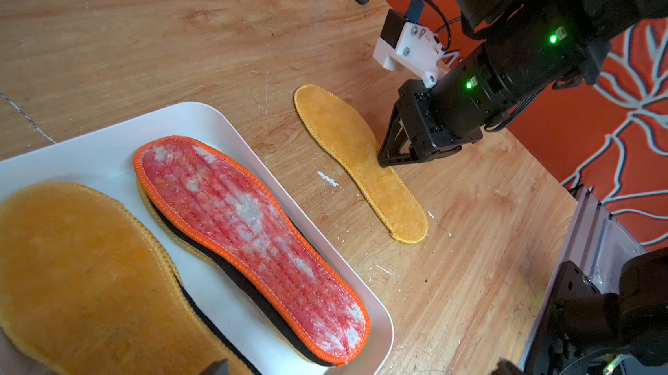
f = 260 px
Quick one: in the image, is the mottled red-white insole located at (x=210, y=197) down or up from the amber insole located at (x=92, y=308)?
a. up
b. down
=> a
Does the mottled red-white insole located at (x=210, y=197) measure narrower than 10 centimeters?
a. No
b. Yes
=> b
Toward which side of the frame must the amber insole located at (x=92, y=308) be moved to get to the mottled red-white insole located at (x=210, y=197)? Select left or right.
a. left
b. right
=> b
